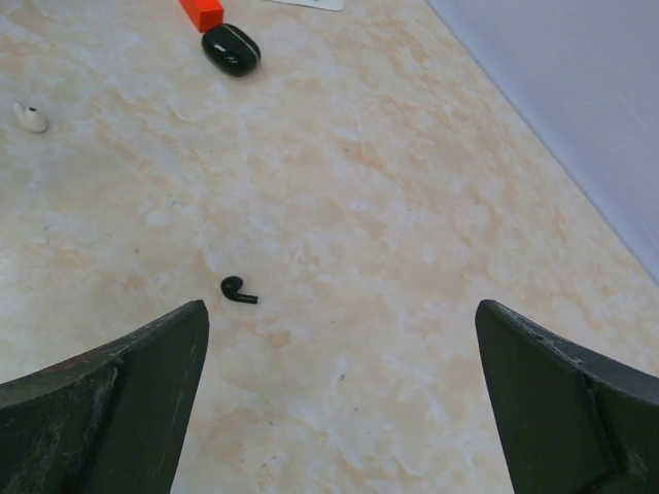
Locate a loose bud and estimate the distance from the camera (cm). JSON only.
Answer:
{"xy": [31, 115], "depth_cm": 34.5}

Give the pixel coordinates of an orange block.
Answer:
[200,13]

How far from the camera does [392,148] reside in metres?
0.468

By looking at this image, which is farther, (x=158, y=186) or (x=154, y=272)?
(x=158, y=186)

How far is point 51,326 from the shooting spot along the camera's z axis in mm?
302

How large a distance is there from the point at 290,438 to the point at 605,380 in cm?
27.4

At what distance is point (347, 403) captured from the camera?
33.9 centimetres

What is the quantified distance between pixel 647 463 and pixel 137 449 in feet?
0.323

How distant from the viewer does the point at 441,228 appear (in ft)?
1.450

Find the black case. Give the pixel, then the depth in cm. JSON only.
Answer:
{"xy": [229, 48], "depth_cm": 42.6}

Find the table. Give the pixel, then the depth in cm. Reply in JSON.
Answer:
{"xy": [413, 185], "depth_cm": 45.5}

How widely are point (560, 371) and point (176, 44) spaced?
455 mm

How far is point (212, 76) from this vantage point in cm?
43.2

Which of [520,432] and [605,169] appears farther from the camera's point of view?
[605,169]

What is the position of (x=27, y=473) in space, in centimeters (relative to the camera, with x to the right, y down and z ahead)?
(-4.4, 3.3, 6.7)

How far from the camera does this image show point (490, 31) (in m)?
0.581

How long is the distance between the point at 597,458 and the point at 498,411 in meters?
0.052

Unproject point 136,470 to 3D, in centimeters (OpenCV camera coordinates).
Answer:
(-4.3, 5.0, 10.0)

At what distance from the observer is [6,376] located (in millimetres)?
283

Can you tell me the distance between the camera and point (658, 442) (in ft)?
0.195

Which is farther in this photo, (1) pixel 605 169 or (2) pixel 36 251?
(1) pixel 605 169
